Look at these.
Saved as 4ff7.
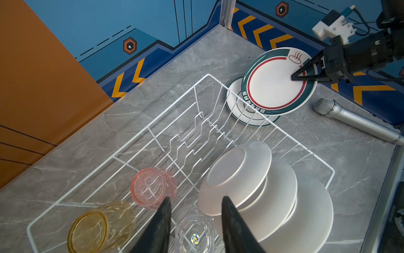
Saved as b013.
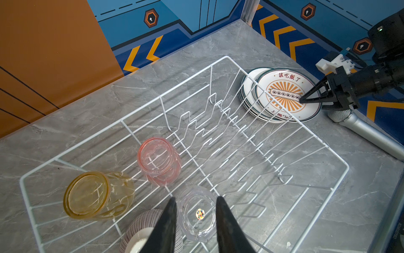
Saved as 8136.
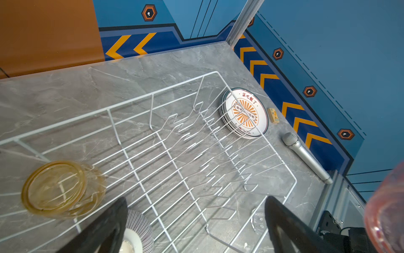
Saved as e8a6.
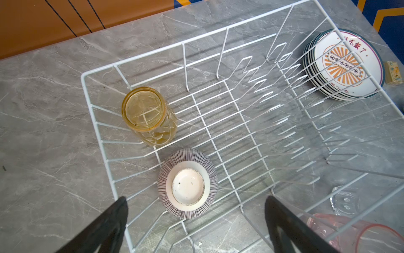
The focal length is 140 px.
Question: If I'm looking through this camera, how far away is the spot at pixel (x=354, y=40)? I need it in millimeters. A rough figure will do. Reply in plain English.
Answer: The distance between the lens and the spot at pixel (x=354, y=40) is 366 mm.

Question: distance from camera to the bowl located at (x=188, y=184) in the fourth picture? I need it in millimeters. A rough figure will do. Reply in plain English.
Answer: The distance between the camera and the bowl located at (x=188, y=184) in the fourth picture comes out to 214 mm.

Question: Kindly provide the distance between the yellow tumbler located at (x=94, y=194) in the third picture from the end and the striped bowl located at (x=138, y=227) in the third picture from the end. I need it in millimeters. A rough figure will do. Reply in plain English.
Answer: distance from the yellow tumbler located at (x=94, y=194) in the third picture from the end to the striped bowl located at (x=138, y=227) in the third picture from the end is roughly 90 mm

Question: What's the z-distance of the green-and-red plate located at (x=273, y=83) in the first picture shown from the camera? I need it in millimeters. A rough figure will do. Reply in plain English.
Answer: Seen from the camera, the green-and-red plate located at (x=273, y=83) in the first picture shown lies at a depth of 402 mm.

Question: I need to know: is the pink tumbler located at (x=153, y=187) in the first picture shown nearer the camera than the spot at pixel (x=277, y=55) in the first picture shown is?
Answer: yes

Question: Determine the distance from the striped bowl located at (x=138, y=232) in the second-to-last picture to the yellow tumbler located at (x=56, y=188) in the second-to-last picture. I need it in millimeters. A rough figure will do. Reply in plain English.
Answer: The striped bowl located at (x=138, y=232) in the second-to-last picture and the yellow tumbler located at (x=56, y=188) in the second-to-last picture are 130 mm apart.

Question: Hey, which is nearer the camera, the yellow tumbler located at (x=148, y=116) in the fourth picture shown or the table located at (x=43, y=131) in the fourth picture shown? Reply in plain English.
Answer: Looking at the yellow tumbler located at (x=148, y=116) in the fourth picture shown and the table located at (x=43, y=131) in the fourth picture shown, what sits nearer the lens is the yellow tumbler.

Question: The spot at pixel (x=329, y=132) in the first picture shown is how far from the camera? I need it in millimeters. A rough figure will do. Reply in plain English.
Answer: The estimated depth of the spot at pixel (x=329, y=132) in the first picture shown from the camera is 422 mm.

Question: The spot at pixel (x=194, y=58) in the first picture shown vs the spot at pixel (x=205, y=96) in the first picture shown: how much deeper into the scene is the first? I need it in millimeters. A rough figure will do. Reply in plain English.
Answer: The depth offset of the spot at pixel (x=194, y=58) in the first picture shown relative to the spot at pixel (x=205, y=96) in the first picture shown is 72 mm.

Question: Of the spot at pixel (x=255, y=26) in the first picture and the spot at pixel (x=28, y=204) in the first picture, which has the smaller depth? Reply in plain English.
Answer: Depth-wise, of the spot at pixel (x=255, y=26) in the first picture and the spot at pixel (x=28, y=204) in the first picture, the nearer is the spot at pixel (x=28, y=204) in the first picture.

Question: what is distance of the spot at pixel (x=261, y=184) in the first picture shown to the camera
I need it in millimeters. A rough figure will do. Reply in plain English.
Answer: The camera is separated from the spot at pixel (x=261, y=184) in the first picture shown by 243 mm.

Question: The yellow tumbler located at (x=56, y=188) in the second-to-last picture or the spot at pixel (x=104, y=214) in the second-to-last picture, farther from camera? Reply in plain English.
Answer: Between the yellow tumbler located at (x=56, y=188) in the second-to-last picture and the spot at pixel (x=104, y=214) in the second-to-last picture, the more distant from the lens is the yellow tumbler located at (x=56, y=188) in the second-to-last picture.

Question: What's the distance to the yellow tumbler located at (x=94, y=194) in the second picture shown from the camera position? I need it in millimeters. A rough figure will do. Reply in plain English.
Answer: The camera is separated from the yellow tumbler located at (x=94, y=194) in the second picture shown by 215 mm.

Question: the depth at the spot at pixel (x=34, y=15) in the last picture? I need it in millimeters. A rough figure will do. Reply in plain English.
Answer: From the lens, the spot at pixel (x=34, y=15) in the last picture is about 301 mm away.

